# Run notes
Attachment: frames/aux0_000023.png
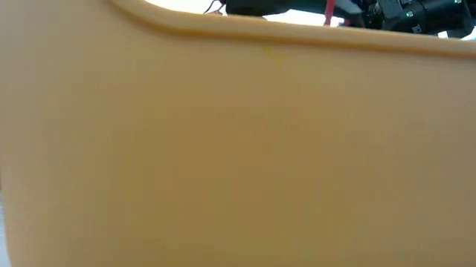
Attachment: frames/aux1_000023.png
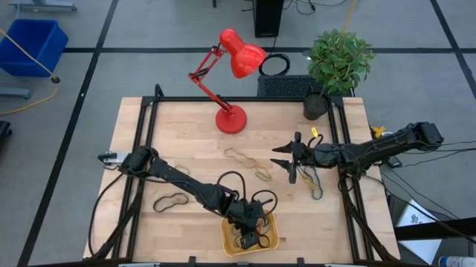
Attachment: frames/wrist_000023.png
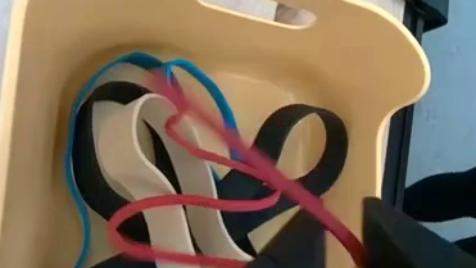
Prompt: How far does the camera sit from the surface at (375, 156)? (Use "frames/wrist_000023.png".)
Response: approx. 181 millimeters

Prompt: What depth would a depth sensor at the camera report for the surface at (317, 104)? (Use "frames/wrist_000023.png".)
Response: approx. 204 millimeters

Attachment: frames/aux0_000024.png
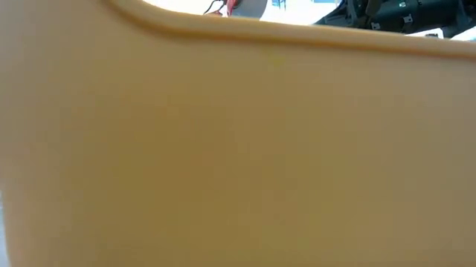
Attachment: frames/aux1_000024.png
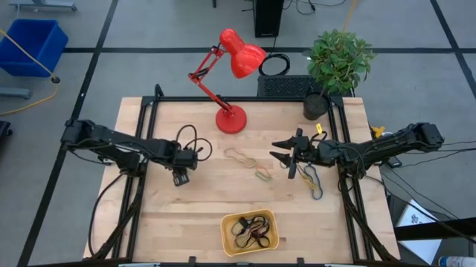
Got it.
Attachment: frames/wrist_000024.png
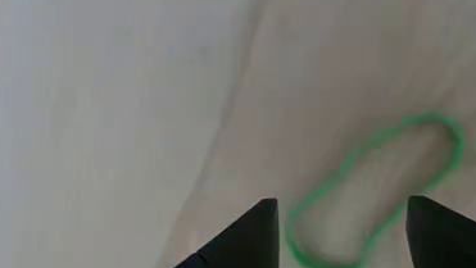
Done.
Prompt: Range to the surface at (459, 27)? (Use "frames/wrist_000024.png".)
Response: approx. 119 millimeters

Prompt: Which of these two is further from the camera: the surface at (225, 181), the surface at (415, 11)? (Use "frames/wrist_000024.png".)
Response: the surface at (225, 181)

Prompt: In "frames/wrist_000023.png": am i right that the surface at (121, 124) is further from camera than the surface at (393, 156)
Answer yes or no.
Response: no

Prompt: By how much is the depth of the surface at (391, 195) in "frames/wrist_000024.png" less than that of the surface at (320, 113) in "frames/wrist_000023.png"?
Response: 58 millimeters

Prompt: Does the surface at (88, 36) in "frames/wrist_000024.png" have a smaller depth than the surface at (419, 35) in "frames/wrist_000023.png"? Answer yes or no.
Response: yes

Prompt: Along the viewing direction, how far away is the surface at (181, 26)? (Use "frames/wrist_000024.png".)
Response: approx. 143 millimeters

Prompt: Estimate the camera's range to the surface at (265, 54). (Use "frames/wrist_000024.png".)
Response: approx. 137 millimeters

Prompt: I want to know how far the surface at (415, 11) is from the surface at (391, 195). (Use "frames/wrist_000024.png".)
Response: approx. 61 millimeters

